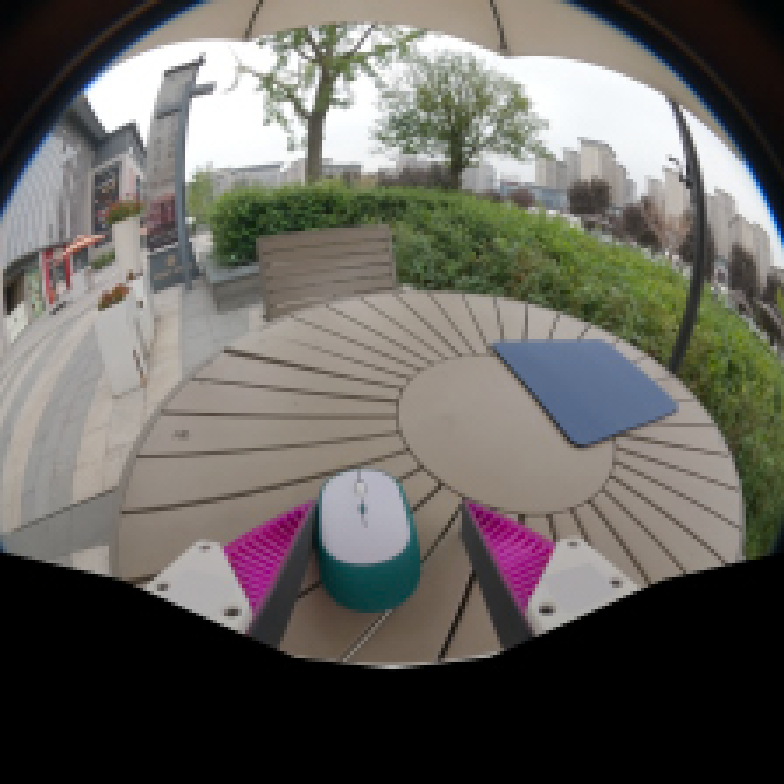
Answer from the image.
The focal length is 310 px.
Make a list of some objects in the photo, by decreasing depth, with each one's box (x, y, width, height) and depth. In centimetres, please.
- white flower planter: [130, 276, 24, 78], 194.0 cm
- brown wooden bench: [256, 224, 140, 94], 88.8 cm
- blue mouse pad: [494, 340, 182, 108], 32.1 cm

